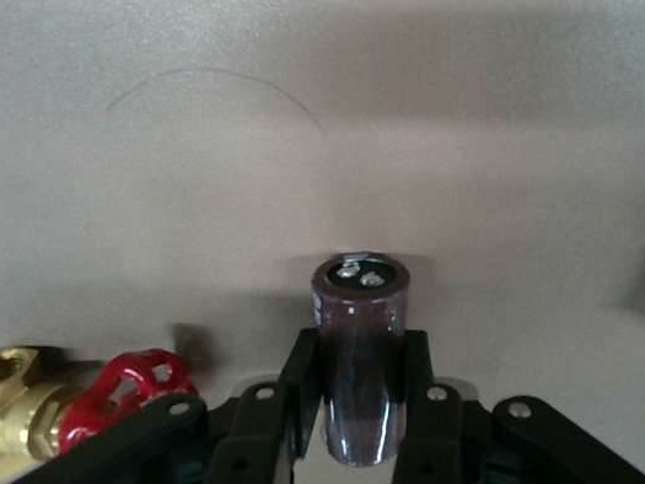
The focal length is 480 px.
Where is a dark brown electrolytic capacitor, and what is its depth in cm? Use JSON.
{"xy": [359, 288], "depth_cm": 14.2}
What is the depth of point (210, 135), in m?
0.145
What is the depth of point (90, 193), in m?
0.149
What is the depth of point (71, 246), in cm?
15.5
